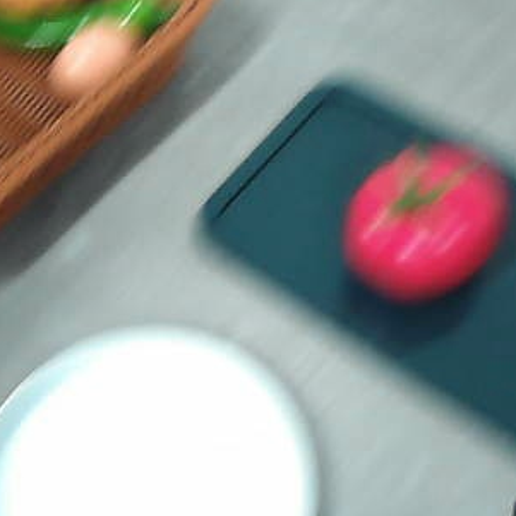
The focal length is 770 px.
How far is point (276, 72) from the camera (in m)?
0.536
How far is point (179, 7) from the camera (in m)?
0.505
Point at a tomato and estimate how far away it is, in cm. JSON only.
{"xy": [427, 213], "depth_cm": 40.4}
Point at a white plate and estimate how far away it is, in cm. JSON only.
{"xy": [134, 511], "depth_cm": 41.9}
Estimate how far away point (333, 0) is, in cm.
55.8
